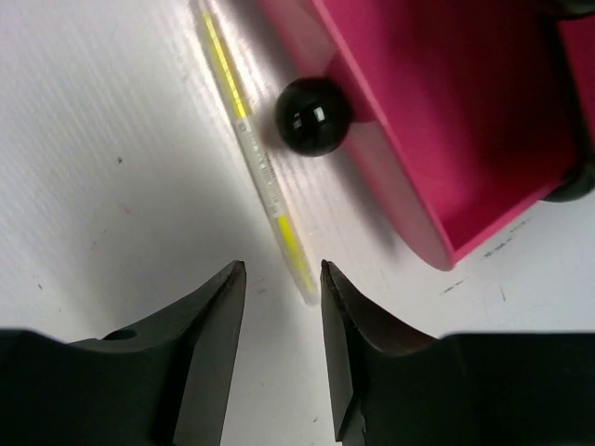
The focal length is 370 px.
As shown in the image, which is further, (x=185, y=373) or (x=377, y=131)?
(x=377, y=131)

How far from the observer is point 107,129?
0.512 feet

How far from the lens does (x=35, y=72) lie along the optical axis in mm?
145

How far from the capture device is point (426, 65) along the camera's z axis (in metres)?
0.172

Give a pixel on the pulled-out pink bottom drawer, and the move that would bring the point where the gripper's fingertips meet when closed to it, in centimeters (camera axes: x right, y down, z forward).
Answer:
[447, 121], offset (8.1, -7.0, 3.1)

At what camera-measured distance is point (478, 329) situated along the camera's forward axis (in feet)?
0.757

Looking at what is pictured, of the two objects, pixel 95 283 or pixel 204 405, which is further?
pixel 95 283

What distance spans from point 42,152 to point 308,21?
0.122m

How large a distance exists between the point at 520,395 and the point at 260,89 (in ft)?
0.529

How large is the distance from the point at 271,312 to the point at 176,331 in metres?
0.119

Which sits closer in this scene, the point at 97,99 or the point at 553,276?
the point at 97,99

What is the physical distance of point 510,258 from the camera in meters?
0.224

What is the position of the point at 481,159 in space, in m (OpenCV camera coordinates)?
(0.095, -0.036, 0.187)

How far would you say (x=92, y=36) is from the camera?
147 millimetres

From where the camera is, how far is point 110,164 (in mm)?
159

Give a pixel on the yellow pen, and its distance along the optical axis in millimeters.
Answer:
(253,149), 171 millimeters

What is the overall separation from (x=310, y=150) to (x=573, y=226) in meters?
0.195

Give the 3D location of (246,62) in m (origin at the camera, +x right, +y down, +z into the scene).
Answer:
(-0.023, -0.074, 0.163)

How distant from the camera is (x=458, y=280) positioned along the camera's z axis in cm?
21.8
